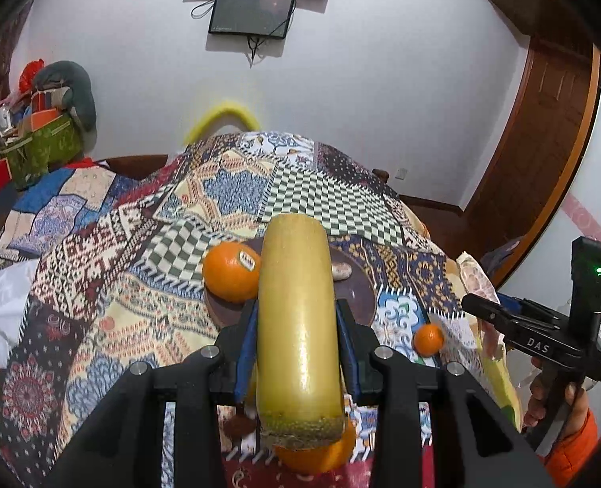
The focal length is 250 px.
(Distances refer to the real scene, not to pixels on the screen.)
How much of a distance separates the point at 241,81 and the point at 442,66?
130.9 centimetres

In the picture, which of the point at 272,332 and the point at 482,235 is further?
the point at 482,235

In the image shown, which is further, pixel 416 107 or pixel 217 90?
pixel 416 107

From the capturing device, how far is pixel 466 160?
166.3cm

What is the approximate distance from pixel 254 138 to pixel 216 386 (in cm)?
55.9

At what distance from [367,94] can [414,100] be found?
351 mm

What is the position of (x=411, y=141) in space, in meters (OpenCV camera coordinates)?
(0.789, -0.730, 1.498)

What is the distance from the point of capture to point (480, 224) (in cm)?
170.6

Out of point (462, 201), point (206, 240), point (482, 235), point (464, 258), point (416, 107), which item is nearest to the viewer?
point (464, 258)

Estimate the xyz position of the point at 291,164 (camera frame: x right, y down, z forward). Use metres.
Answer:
(-0.020, -0.178, 0.525)

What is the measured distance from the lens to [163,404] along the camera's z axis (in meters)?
0.060

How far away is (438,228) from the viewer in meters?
1.755

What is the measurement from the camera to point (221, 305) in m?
0.231

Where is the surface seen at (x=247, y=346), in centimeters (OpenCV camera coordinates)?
(-2.0, 3.8, 8.5)

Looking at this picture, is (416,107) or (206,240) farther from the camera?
(416,107)

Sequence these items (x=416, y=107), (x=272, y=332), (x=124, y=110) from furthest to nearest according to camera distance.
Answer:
(x=416, y=107)
(x=124, y=110)
(x=272, y=332)

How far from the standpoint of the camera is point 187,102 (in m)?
1.083

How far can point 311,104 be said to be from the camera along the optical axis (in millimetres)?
1245

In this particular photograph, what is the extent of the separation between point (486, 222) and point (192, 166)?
214.6 centimetres

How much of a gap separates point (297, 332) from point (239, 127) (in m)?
1.398

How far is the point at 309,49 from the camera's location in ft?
3.303

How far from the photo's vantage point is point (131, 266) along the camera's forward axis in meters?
0.221

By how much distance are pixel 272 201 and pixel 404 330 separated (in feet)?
0.996
